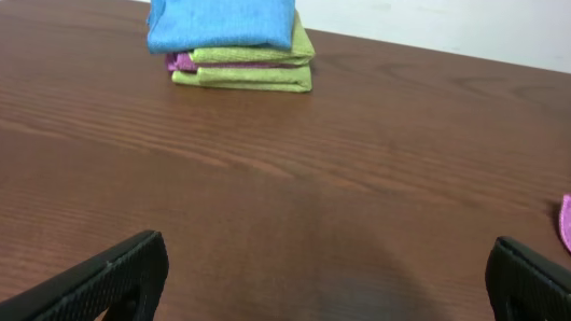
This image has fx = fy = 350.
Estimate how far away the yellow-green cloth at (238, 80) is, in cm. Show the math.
Actual size: about 16.4 cm
Opposite edges: (174, 82), (310, 78)
Apparent size = sqrt((310 - 174)^2 + (82 - 78)^2) = 136 px
Distance from the camera = focal length * actual size / apparent size = 350 * 16.4 / 136 = 42.2 cm
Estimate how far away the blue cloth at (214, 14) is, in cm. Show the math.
Actual size: about 17.2 cm
Opposite edges: (148, 17), (294, 11)
Apparent size = sqrt((294 - 148)^2 + (17 - 11)^2) = 146 px
Distance from the camera = focal length * actual size / apparent size = 350 * 17.2 / 146 = 41.2 cm
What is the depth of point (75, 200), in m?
0.280
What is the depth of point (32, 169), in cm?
29.9
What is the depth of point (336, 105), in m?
0.436
